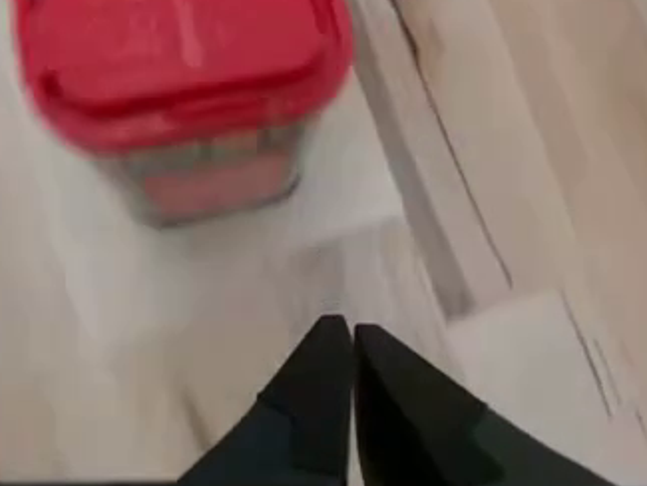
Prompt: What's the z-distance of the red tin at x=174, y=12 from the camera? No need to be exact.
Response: 9 cm

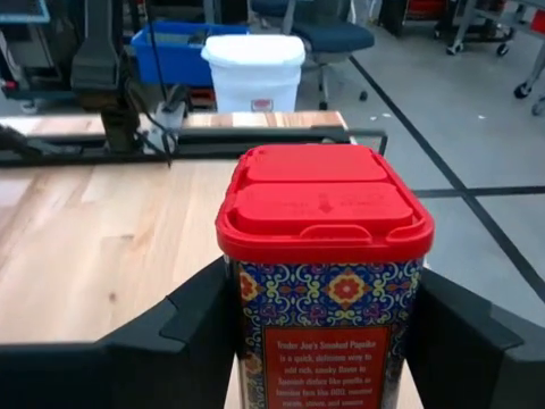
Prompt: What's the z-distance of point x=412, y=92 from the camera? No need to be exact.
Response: 289 cm

